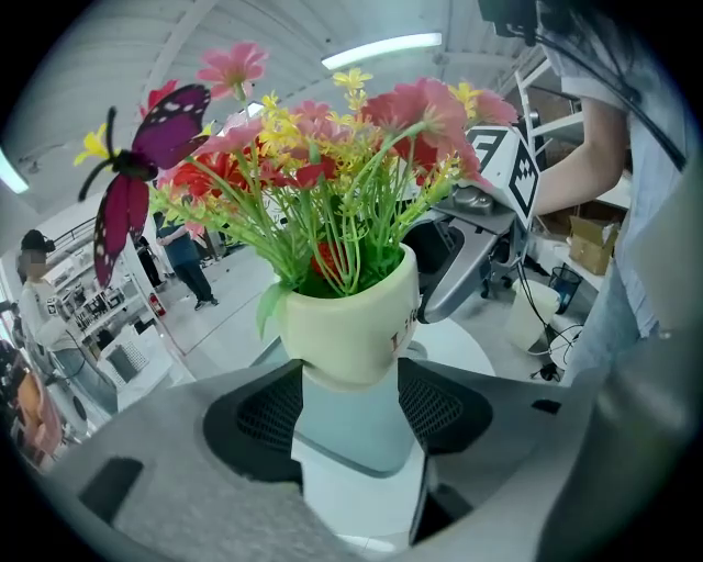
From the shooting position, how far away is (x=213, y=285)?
2715mm

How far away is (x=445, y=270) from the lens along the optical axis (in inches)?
4.55

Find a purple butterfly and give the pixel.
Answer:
(142,176)

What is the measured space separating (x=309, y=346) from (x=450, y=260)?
11.7 centimetres

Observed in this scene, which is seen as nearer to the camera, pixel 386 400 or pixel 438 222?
pixel 438 222

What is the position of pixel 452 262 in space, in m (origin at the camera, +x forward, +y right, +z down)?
(0.115, 0.075, -0.012)

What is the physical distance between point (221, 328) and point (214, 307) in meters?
0.675

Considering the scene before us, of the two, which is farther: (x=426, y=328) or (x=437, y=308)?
(x=426, y=328)

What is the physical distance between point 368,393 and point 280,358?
217 millimetres

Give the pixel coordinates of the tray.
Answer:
(353,440)

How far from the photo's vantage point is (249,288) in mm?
2375

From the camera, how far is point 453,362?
10.56 inches

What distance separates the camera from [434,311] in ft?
0.358

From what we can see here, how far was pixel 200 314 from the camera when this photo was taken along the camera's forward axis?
6.077ft

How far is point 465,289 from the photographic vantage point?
10.8 cm

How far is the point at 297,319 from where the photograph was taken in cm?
8.9

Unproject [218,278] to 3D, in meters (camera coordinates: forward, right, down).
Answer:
(3.063, -2.954, -0.019)

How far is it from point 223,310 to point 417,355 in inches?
97.53

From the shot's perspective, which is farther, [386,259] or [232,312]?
[232,312]

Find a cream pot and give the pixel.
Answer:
(353, 319)
